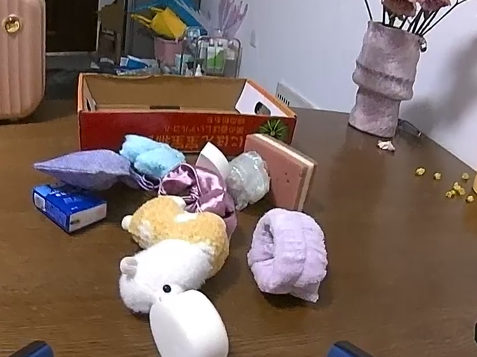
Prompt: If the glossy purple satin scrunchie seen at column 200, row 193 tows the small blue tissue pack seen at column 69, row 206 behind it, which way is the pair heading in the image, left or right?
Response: right

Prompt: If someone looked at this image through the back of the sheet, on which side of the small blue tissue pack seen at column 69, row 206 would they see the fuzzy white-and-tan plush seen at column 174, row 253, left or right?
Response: left

